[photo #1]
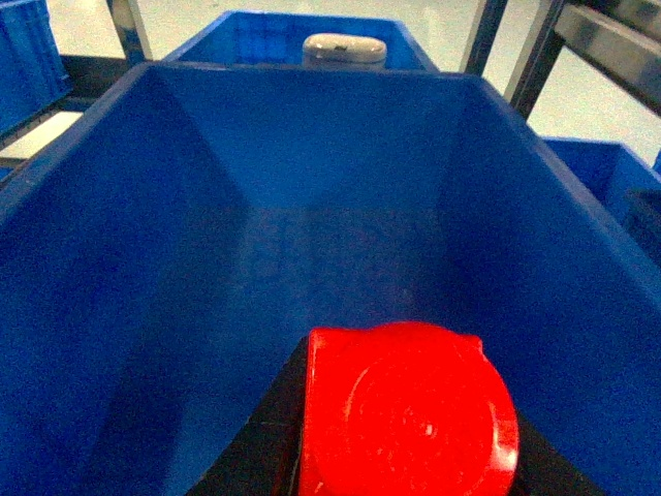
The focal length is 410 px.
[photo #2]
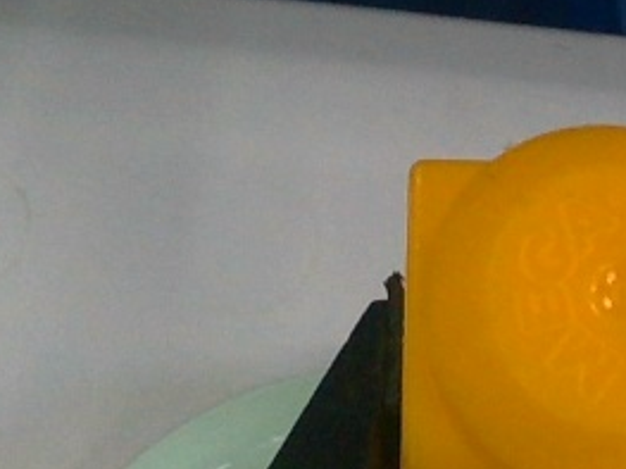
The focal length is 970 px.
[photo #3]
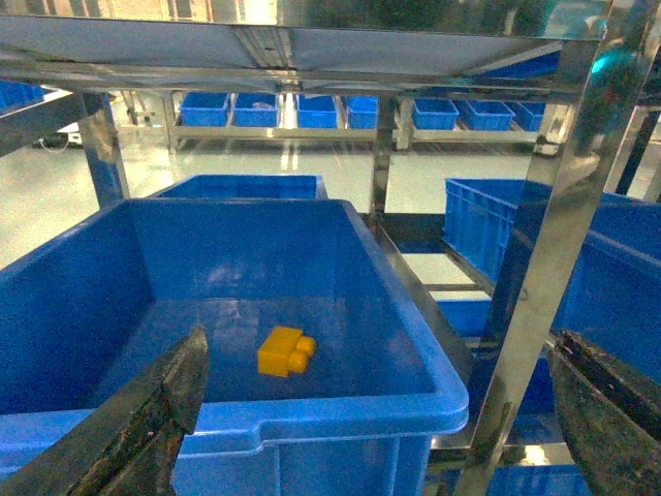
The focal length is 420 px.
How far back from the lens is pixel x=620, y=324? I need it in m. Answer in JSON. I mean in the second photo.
{"result_m": 0.067}

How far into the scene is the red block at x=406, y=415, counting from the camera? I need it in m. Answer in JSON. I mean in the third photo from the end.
{"result_m": 0.064}

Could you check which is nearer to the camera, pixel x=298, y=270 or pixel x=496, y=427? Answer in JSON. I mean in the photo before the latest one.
{"result": "pixel x=496, y=427"}

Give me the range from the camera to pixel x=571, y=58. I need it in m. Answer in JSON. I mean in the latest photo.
{"result_m": 0.263}

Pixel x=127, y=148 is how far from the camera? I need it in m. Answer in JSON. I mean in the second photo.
{"result_m": 0.353}

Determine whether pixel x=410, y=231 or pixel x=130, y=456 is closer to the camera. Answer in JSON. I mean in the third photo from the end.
{"result": "pixel x=130, y=456"}

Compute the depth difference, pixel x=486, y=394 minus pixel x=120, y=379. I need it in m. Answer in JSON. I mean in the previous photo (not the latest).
{"result_m": -0.241}

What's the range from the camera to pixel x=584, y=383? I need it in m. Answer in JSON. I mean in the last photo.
{"result_m": 0.091}

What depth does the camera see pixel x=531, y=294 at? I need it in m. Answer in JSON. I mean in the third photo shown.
{"result_m": 0.332}

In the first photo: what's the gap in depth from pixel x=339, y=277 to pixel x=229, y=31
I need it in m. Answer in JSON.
{"result_m": 0.303}

